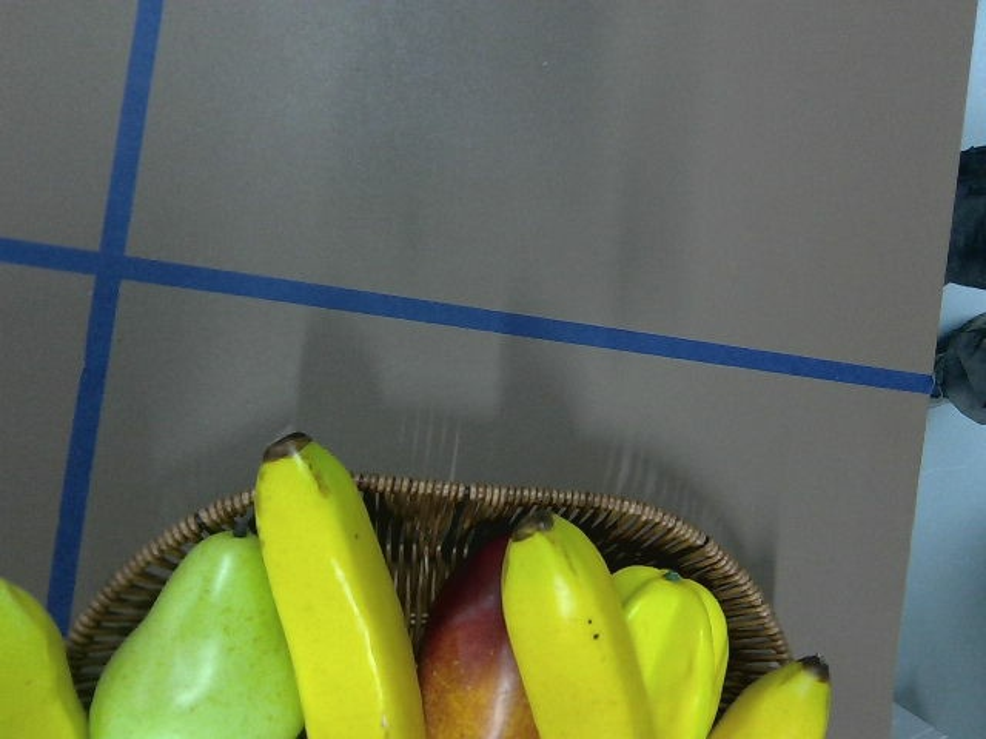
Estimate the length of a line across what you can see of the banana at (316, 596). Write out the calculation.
Real size ~ 4.0 cm
Edges: (276, 606), (390, 578)
Size in pixels = sqrt((390 - 276)**2 + (606 - 578)**2) = 117 px
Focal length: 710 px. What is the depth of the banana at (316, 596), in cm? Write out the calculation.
Depth = focal length * real size / size in pixels = 710 * 4.0 / 117 = 24.3 cm
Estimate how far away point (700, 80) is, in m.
0.348
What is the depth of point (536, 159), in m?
0.334
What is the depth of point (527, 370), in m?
0.335
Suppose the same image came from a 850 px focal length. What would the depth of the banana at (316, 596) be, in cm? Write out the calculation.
Depth = focal length * real size / size in pixels = 850 * 4.0 / 117 = 29.1 cm
